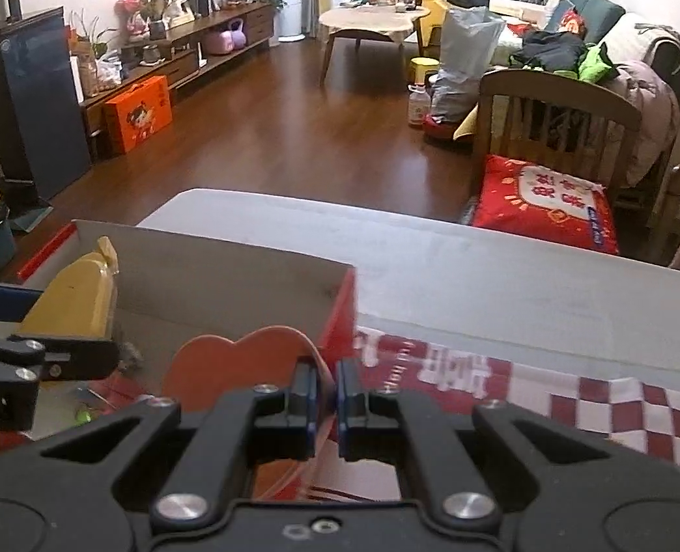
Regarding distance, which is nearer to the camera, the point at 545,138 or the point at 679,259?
the point at 679,259

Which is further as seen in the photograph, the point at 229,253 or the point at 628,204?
the point at 628,204

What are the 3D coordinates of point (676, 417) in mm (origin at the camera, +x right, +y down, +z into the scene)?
(303, 130, 348)

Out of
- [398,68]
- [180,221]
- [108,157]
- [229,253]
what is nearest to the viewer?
[229,253]

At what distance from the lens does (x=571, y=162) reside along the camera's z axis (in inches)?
62.75

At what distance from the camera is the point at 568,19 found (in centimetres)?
253.0

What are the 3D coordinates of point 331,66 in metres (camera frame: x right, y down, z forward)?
(-0.059, -1.649, 3.602)

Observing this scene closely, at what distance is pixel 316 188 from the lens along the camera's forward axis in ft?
7.036

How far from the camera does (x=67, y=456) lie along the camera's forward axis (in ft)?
0.232

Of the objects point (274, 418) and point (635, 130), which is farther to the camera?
point (635, 130)

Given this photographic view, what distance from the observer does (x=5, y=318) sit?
0.192 m

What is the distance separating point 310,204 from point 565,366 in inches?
14.66

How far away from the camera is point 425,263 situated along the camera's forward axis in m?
0.534

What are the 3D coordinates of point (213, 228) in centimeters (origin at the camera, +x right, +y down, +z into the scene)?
(-15.6, -5.9, 59.0)

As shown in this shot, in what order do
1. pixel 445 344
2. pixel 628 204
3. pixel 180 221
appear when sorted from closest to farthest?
pixel 445 344 < pixel 180 221 < pixel 628 204

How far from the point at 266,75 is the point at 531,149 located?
2.448 meters

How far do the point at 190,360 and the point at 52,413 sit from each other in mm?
278

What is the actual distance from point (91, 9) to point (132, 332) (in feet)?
8.979

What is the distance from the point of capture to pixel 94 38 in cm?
235.0

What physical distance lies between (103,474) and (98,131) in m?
2.677

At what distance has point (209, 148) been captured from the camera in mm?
2464

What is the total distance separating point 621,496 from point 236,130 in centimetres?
280.6

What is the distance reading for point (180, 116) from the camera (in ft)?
9.312
